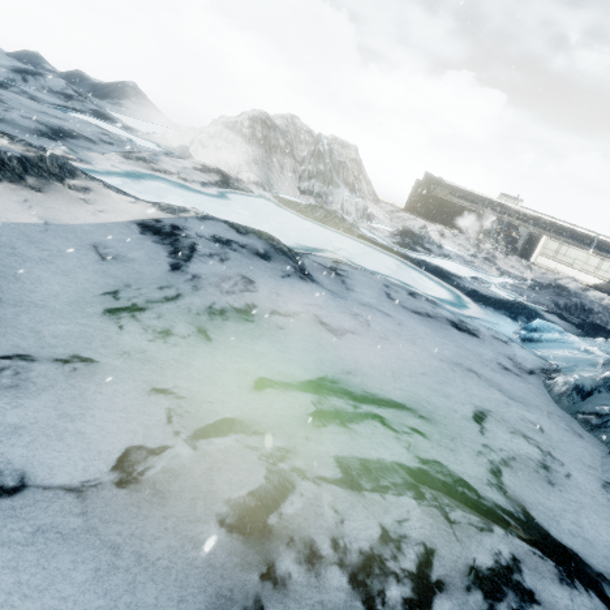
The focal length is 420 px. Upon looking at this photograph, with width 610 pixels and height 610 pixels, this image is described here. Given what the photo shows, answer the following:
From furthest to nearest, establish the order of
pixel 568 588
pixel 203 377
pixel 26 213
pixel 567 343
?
1. pixel 567 343
2. pixel 26 213
3. pixel 203 377
4. pixel 568 588

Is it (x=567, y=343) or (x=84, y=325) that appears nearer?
(x=84, y=325)

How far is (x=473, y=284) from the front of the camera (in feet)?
68.5

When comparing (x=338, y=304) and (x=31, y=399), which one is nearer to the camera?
(x=31, y=399)

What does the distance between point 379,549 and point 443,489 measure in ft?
4.60

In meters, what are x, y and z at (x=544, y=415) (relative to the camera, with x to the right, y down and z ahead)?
(5.27, 2.39, 9.14)

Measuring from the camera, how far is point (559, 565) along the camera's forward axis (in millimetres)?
4496

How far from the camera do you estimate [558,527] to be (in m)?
5.57

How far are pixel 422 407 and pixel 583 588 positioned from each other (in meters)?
3.32

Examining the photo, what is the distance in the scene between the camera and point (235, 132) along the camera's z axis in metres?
29.9

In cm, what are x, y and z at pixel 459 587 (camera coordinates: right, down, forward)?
(137, 246, 381)

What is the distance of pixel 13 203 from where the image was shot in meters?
9.35

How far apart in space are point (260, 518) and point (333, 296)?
802cm

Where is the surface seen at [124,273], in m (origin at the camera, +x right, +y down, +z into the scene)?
(-3.58, -0.67, 8.47)

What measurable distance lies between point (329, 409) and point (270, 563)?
2640 mm

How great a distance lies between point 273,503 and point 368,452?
1.58 m

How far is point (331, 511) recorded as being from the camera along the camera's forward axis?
417 centimetres

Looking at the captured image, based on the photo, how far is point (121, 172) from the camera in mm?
18363

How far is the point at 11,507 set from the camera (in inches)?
139

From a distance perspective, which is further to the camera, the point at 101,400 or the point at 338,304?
the point at 338,304

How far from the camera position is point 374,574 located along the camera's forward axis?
367cm

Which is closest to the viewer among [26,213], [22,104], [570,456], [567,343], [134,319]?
[134,319]

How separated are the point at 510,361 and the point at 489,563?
28.0 feet
